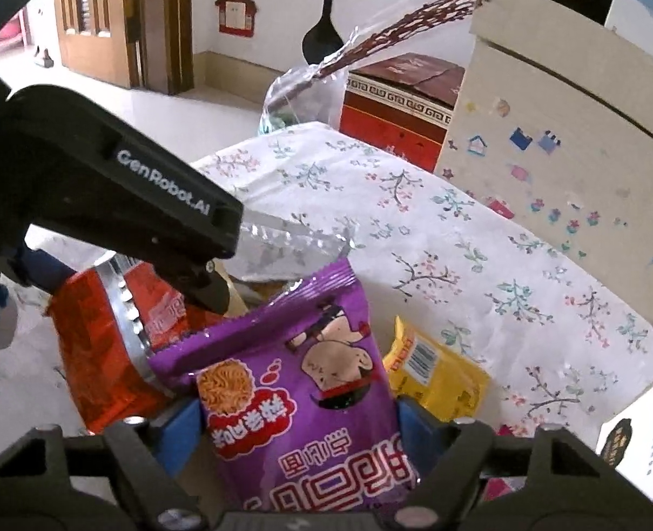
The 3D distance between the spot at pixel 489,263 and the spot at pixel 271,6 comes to 38.2 in.
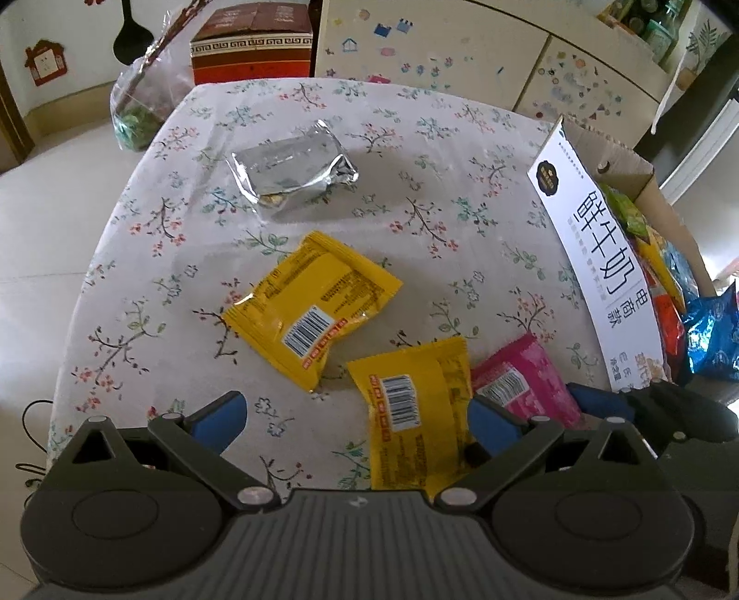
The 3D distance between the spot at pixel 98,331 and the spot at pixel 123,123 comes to 27.5 in.
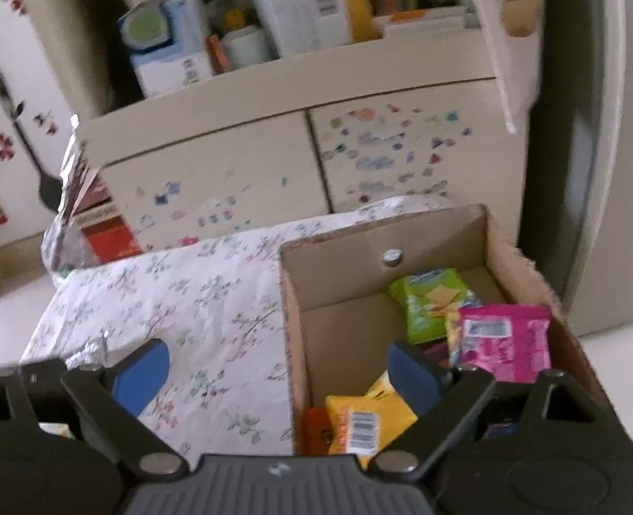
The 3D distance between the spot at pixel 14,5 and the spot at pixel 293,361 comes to 41.0 in.
